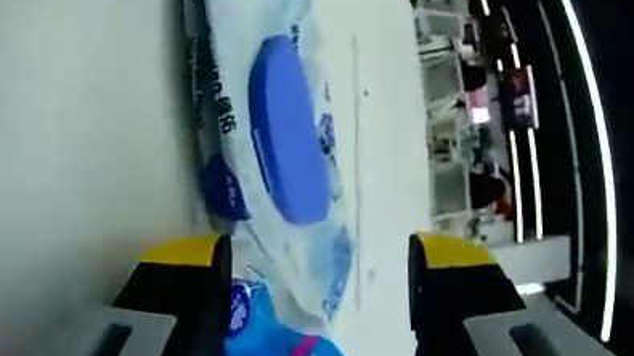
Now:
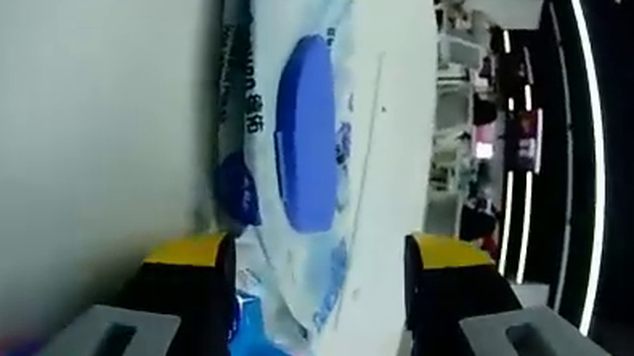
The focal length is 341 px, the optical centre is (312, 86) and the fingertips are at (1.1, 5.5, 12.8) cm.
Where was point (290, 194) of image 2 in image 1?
[277, 189]
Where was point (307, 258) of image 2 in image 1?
[307, 249]
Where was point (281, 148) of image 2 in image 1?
[260, 146]
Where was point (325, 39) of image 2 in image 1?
[289, 37]
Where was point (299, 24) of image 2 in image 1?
[260, 28]
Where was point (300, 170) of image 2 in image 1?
[284, 165]
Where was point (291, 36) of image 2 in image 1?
[253, 39]
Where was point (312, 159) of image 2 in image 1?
[294, 153]
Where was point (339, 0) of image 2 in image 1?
out of view
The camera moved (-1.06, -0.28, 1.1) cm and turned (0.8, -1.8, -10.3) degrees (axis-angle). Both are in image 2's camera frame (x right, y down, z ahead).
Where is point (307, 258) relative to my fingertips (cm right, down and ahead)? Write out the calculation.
In image 1: (307, 249)
Lens distortion: too large to triangulate
Estimated depth ≈ 15.1 cm
Right of the camera ≈ -0.3 cm
Down from the camera ≈ 8.5 cm
Offset = (right, down, depth) - fingertips = (-0.3, 8.5, 15.1) - (1.1, 5.5, 12.8) = (-1.4, 3.0, 2.3) cm
Between the fingers? no
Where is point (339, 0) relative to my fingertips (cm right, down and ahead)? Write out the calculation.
In image 1: out of view, so can't triangulate
Estimated depth ≈ 20.4 cm
Right of the camera = (x - centre x) · depth / focal length = (339 - 312) · 20.4 / 341 = 1.6 cm
Down from the camera = (y - centre y) · depth / focal length = (0 - 86) · 20.4 / 341 = -5.1 cm
Offset = (right, down, depth) - fingertips = (1.6, -5.1, 20.4) - (1.1, 5.5, 12.8) = (0.5, -10.6, 7.6) cm
Between the fingers? no
